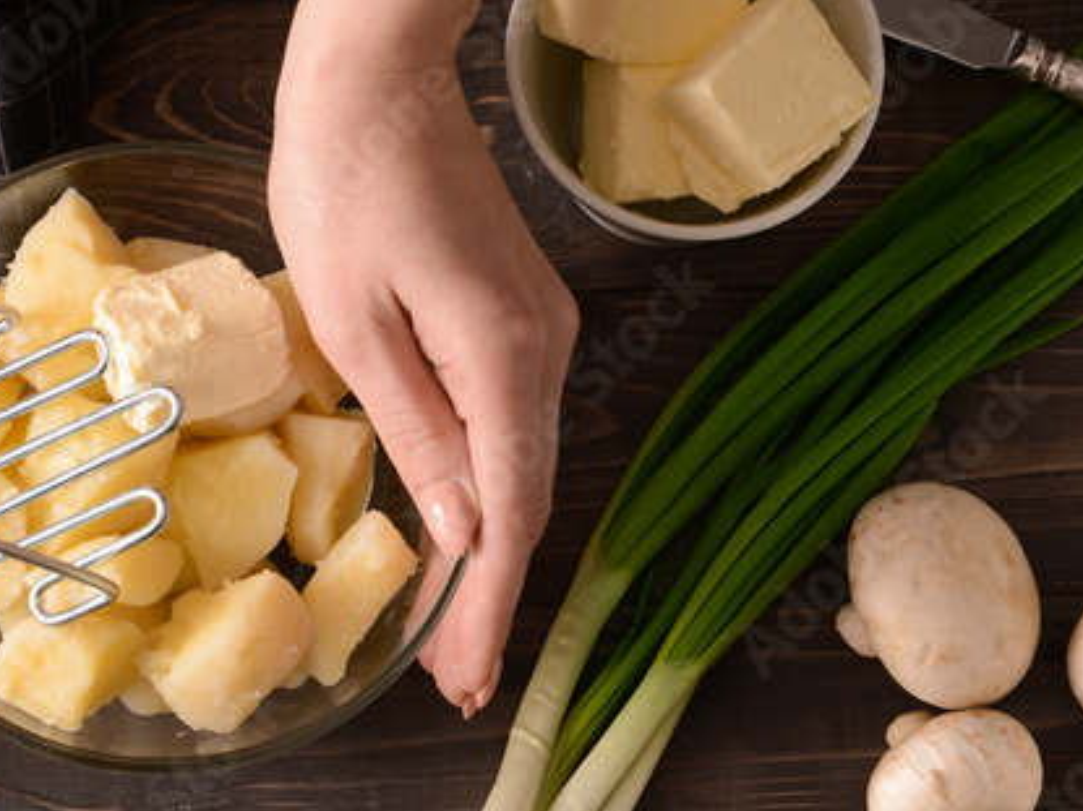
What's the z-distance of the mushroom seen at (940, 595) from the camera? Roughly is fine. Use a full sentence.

The range from the camera to the mushroom seen at (940, 595) is 532 millimetres.

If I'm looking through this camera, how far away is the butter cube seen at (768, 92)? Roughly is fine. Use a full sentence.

The camera sees the butter cube seen at (768, 92) at a depth of 519 millimetres.

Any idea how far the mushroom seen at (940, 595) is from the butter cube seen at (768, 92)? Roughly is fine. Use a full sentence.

Taking depth into account, the mushroom seen at (940, 595) and the butter cube seen at (768, 92) are 131 millimetres apart.

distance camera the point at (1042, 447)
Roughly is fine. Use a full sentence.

The z-distance from the camera to the point at (1042, 447) is 574 millimetres.

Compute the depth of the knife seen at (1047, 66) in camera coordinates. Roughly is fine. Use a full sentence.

From the look of it, the knife seen at (1047, 66) is 553 millimetres from the camera.

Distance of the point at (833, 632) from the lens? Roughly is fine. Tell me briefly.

The point at (833, 632) is at a depth of 565 millimetres.

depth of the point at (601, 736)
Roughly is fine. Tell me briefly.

The scene depth at the point at (601, 736) is 549 millimetres.

